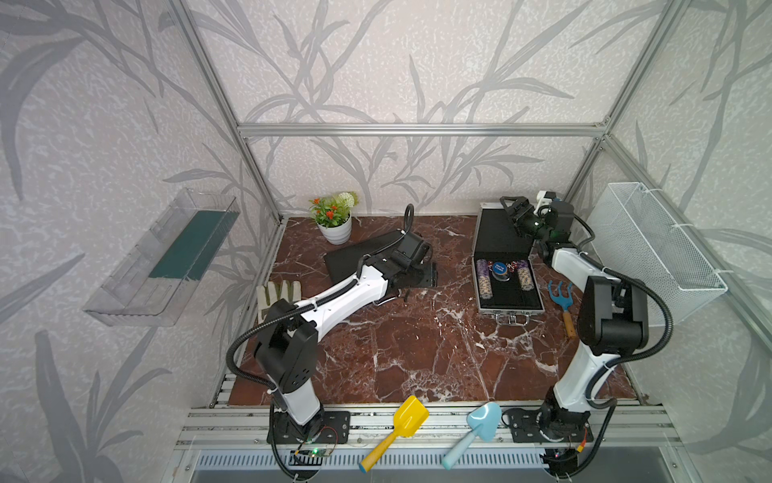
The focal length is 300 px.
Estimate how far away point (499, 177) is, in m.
1.14
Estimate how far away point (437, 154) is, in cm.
106.0
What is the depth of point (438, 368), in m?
0.85
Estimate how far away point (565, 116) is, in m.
0.95
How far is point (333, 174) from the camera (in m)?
1.12
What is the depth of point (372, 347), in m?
0.89
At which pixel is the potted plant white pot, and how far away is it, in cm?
(332, 213), 102.9 cm
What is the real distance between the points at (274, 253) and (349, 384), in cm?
58.6
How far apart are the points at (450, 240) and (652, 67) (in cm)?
76.6
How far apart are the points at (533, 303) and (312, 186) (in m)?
0.90
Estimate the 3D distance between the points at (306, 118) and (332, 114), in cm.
8.6
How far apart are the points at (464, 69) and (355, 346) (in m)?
0.87
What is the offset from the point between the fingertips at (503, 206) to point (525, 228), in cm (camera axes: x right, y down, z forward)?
3.5, 7.3, -9.1
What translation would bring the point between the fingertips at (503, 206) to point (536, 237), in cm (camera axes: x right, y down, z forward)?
5.6, 10.1, -11.6
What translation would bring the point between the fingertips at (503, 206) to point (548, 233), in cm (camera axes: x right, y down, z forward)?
6.1, 9.1, -17.1
